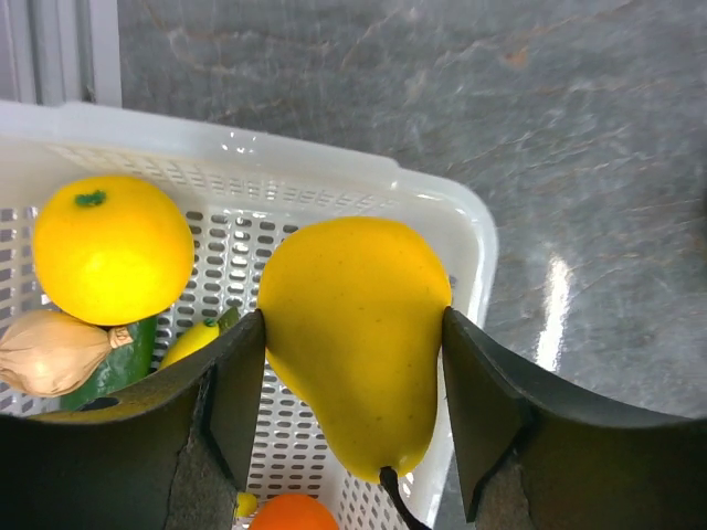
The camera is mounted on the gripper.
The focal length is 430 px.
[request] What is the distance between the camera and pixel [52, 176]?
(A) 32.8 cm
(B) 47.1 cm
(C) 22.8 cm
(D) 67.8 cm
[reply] (C)
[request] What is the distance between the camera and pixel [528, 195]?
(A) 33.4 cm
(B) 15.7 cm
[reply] (A)
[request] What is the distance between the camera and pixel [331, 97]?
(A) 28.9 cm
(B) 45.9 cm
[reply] (A)
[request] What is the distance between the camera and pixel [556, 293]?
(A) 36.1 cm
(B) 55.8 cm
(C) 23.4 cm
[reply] (A)
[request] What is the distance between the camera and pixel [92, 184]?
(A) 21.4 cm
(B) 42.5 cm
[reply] (A)
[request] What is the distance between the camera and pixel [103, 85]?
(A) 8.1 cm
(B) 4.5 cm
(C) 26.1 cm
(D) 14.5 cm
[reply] (C)
